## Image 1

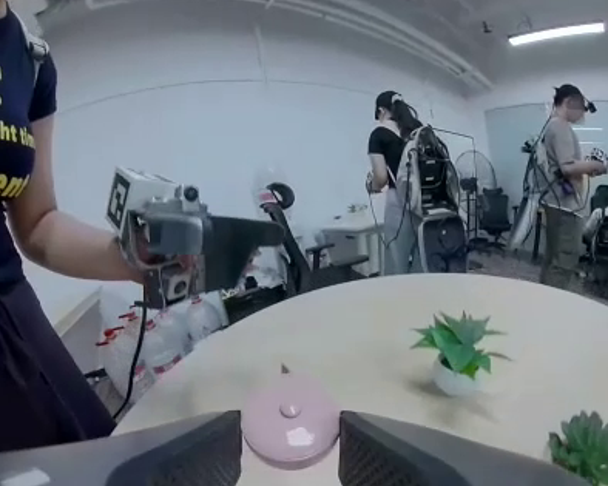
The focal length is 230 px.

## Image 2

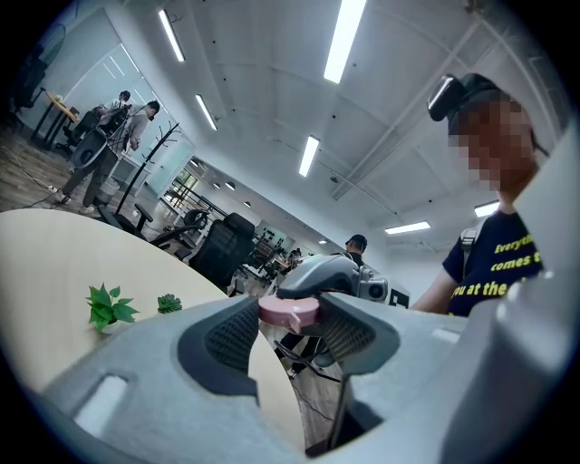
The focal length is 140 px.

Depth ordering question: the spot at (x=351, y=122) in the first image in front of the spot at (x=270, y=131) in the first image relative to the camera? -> No.
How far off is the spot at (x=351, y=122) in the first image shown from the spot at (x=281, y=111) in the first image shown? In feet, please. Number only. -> 2.5
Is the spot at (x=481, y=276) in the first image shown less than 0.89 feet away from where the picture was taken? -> No.
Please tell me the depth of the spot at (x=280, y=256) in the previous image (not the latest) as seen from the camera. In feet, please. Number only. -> 5.7
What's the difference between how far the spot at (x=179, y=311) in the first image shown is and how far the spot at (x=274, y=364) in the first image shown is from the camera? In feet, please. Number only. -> 3.8
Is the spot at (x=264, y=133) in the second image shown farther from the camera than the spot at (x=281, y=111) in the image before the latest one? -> Yes.
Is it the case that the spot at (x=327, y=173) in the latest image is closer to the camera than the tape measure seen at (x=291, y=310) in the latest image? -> No.
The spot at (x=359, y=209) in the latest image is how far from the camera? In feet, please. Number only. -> 13.7
